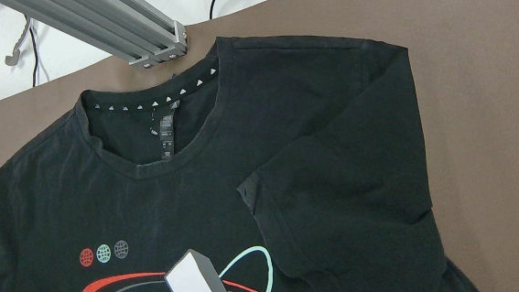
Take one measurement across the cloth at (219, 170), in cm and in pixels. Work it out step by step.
Physical span: about 22.2 cm
Endpoints: (219, 38), (219, 272)
Span in the image = 272 - 38 = 234 px
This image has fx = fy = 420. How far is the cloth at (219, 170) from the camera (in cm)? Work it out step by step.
Distance from the camera = focal length * physical span / span in the image = 420 * 22.2 / 234 = 39.8 cm
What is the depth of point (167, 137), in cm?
42.5
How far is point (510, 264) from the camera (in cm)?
30.1
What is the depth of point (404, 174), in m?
0.333
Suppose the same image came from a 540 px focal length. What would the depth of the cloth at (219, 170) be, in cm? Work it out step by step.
Distance from the camera = focal length * physical span / span in the image = 540 * 22.2 / 234 = 51.2 cm
